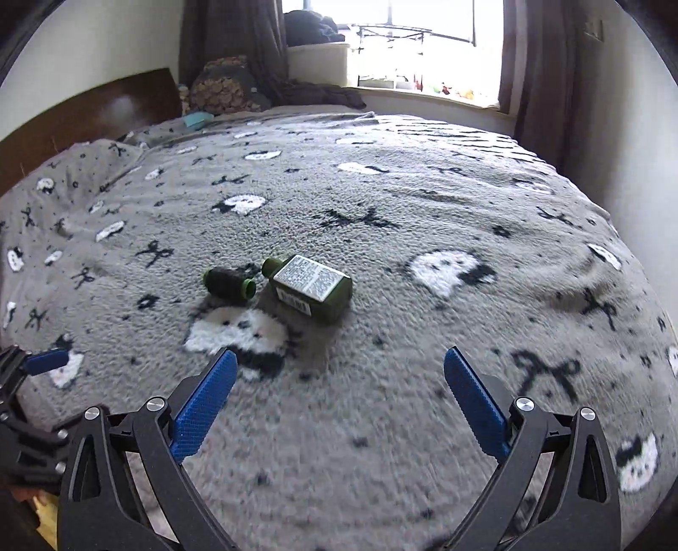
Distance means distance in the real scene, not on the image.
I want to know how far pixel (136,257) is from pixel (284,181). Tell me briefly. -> Straight line: 276 mm.
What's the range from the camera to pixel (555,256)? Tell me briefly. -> About 261 mm from the camera.
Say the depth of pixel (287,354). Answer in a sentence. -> Its depth is about 189 mm.
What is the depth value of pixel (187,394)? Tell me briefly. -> Looks like 73 mm.
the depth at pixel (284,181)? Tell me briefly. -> Depth: 424 mm.
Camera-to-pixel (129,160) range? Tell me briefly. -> Maybe 653 mm.
